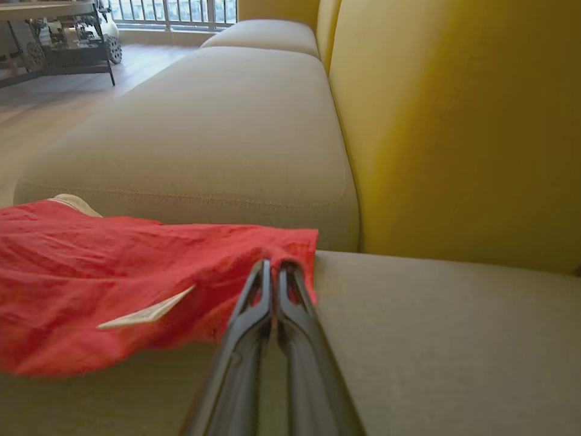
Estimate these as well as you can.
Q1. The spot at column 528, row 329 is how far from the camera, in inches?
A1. 9.3

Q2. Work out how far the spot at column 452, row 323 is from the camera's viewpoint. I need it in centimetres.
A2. 23.1

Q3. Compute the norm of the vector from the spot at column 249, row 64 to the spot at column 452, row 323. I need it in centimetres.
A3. 98.2

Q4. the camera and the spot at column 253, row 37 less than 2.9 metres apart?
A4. Yes.

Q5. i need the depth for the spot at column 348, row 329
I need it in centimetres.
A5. 21.4

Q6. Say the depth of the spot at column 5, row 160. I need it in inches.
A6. 44.1

